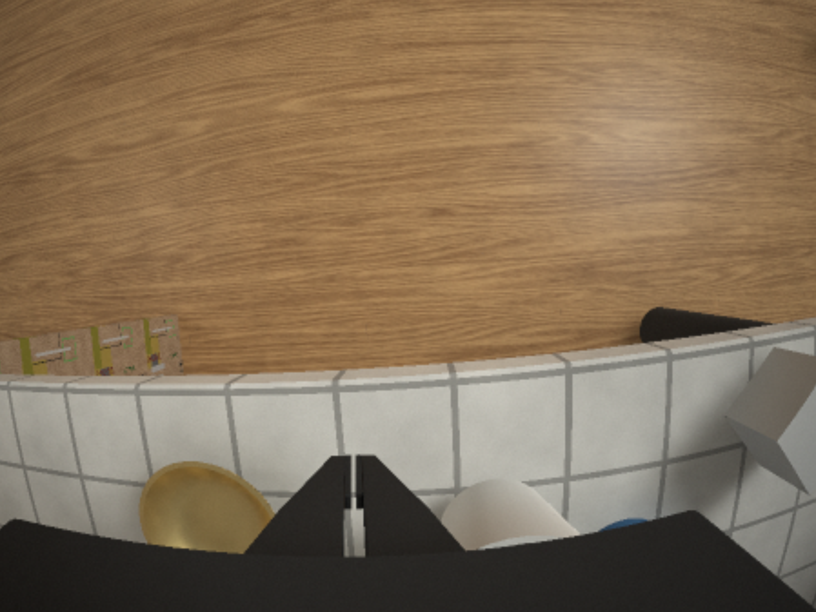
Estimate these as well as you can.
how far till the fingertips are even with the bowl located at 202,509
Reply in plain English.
About 9.0 cm along the axis.
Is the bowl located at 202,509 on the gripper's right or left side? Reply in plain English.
Easy: left.
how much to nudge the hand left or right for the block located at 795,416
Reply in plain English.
Close to 20.2 cm right.
